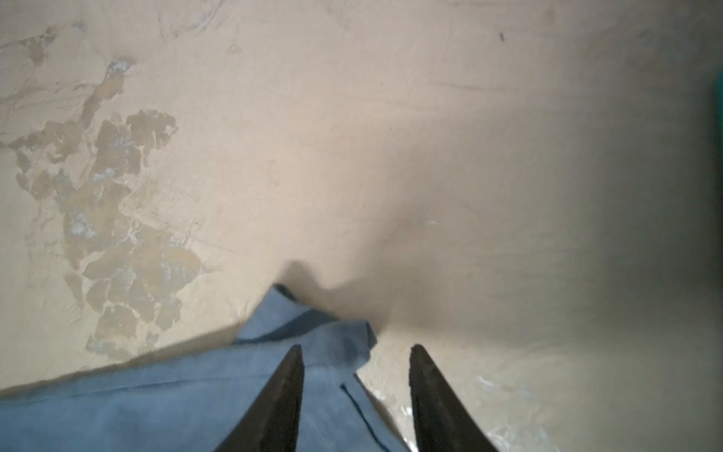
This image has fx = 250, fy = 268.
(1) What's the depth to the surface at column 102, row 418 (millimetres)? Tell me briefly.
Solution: About 150 mm.
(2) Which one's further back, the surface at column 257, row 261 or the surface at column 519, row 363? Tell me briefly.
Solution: The surface at column 257, row 261.
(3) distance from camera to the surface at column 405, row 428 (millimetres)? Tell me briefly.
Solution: The depth is 126 mm.
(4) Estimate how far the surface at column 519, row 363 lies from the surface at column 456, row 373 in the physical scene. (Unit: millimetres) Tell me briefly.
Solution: Estimated: 29 mm.
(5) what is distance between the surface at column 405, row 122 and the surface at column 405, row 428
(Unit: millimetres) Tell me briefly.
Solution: About 147 mm.
